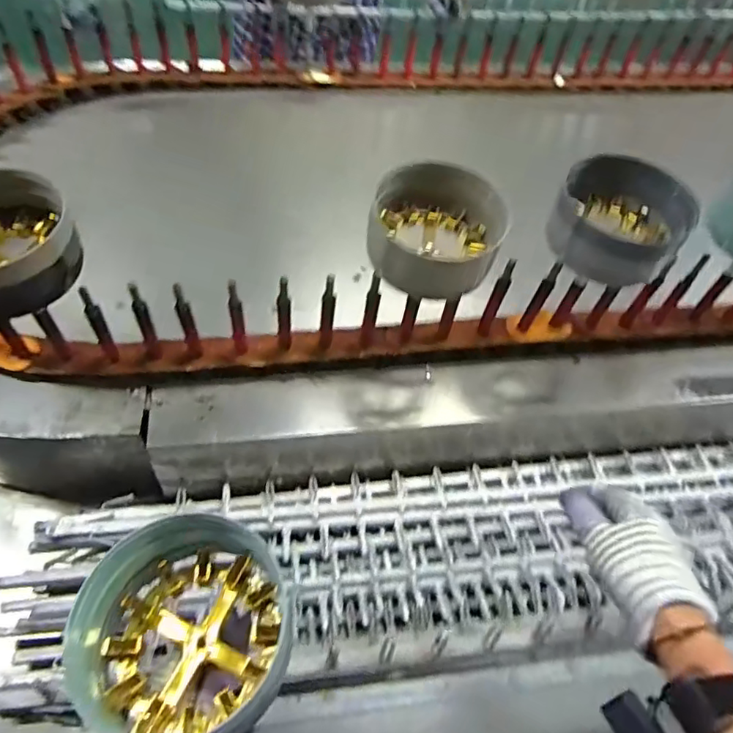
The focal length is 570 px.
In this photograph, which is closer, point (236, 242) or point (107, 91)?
point (107, 91)

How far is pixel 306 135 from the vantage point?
1.186m

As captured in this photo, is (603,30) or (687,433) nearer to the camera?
(687,433)

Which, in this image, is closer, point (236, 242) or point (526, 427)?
point (526, 427)

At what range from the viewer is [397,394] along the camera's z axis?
0.869 m

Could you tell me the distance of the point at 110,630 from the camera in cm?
42.0

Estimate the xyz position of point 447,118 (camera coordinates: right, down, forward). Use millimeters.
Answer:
(175, -535, 1207)

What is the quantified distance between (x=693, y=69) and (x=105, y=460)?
136.9 cm

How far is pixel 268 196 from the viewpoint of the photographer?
1.241 meters

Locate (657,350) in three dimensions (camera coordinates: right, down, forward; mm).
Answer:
(410, -24, 815)

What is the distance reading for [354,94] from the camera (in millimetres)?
1149

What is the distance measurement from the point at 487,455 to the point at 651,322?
0.952 ft

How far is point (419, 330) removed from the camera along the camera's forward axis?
2.428 feet

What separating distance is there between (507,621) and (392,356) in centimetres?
35.2

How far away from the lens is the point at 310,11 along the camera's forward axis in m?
1.001

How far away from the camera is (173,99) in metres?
1.057

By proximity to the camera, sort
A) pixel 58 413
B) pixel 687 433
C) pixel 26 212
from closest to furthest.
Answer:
pixel 26 212
pixel 58 413
pixel 687 433

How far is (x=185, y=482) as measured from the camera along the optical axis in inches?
29.42

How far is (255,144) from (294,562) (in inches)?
33.55

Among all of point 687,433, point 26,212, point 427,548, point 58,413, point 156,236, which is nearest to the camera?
point 26,212

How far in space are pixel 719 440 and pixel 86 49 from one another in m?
1.244

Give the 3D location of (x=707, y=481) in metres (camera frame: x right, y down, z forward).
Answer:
(0.474, 0.159, 0.813)

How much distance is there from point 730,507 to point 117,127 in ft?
3.894
